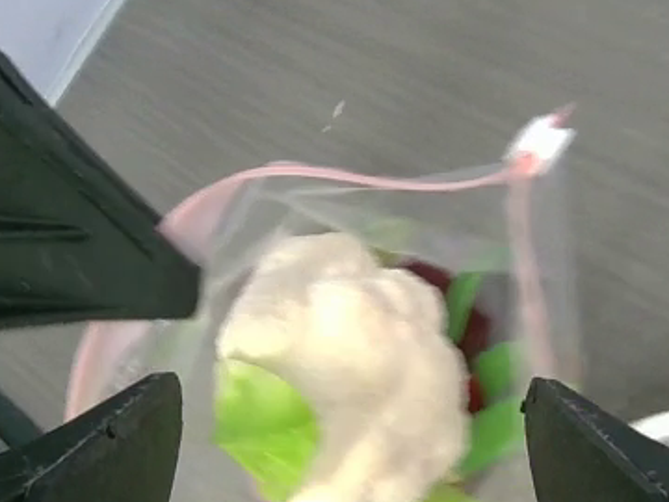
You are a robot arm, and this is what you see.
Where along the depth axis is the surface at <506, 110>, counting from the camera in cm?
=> Approximately 50.6 cm
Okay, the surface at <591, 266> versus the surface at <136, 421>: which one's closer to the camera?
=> The surface at <136, 421>
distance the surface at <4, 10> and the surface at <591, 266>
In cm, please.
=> Approximately 54.5 cm
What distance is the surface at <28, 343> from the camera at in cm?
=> Approximately 59.6 cm
